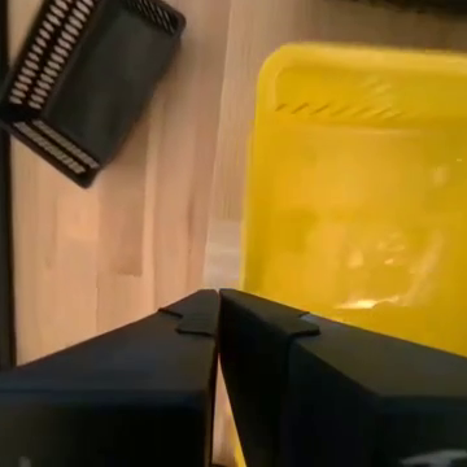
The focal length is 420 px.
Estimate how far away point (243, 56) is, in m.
0.214
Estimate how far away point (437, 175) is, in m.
0.181
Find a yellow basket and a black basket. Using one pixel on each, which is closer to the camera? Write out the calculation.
Yellow basket: pixel (419, 192), depth ≈ 18.4 cm
Black basket: pixel (100, 46), depth ≈ 38.3 cm
Comparison: 18.4 < 38.3
Closer to the camera: yellow basket
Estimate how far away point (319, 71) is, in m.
0.144
